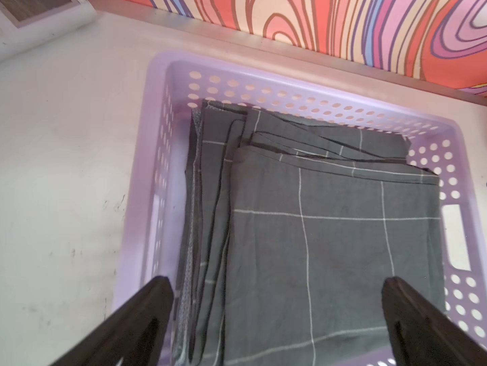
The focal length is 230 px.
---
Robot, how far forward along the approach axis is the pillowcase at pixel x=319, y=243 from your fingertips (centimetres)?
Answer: 8.8 cm more.
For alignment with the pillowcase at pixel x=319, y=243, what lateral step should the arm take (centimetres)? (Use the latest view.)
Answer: Should be 4.0 cm to the right.
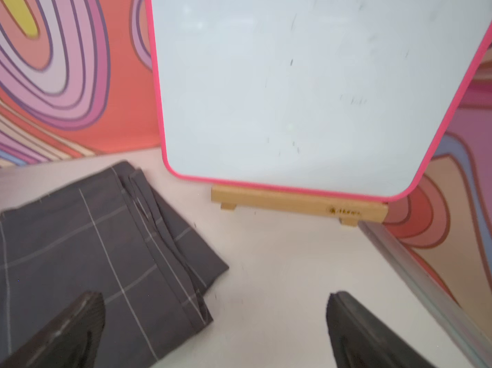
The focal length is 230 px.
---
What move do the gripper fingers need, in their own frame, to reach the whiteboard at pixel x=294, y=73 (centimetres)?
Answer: 6.6 cm to the right, 6.9 cm up and 17.4 cm forward in the gripper frame.
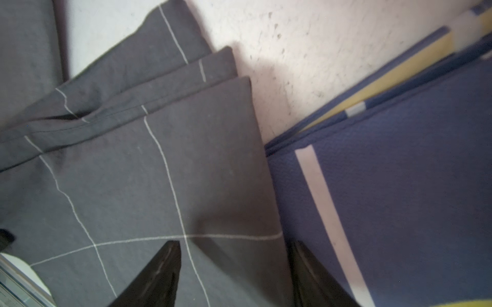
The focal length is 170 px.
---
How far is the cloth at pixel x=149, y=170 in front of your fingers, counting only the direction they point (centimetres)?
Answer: Looks like 2.9 cm.
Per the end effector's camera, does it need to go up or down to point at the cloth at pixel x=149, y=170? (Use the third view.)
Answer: The gripper should go up.
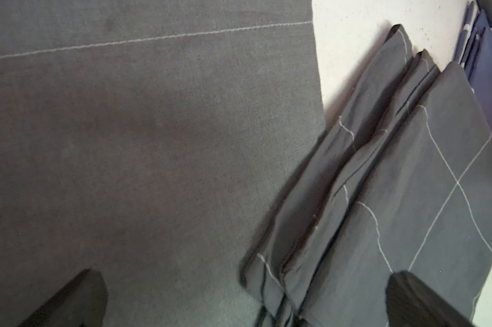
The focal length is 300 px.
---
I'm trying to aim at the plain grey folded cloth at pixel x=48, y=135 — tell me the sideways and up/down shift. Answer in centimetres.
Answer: Roughly 7.6 cm to the left and 3.0 cm up.
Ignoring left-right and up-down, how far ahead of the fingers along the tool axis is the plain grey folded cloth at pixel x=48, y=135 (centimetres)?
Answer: 3.9 cm in the pointing direction.
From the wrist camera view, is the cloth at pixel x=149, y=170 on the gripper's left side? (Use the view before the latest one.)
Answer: yes
